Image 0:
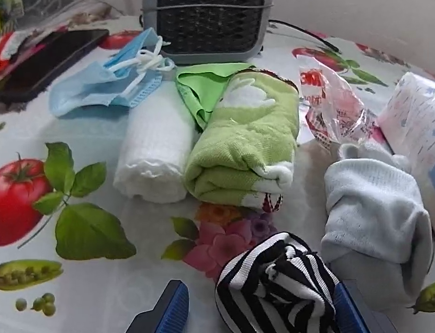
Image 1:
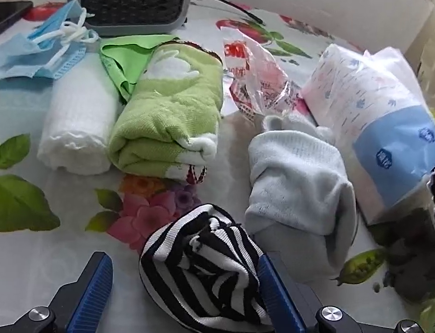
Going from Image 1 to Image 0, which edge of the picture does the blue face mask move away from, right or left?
left
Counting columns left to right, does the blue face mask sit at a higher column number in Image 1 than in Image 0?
no
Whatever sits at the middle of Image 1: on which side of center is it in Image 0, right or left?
right
